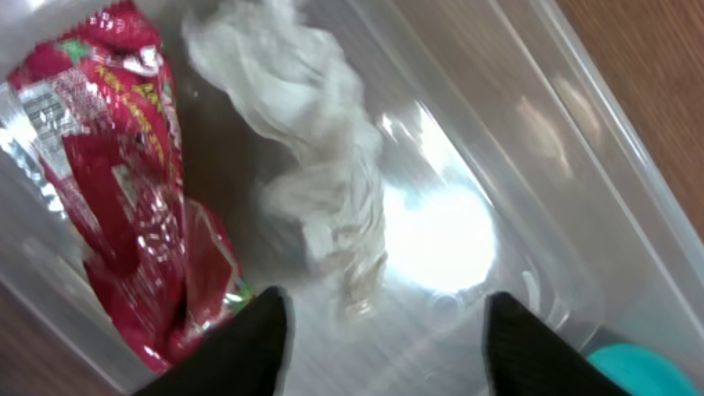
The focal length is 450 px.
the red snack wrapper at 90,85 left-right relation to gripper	Left.
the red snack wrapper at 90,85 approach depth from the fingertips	7.1 centimeters.
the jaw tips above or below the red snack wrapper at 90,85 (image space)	Below.
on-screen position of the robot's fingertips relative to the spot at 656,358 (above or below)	Above.
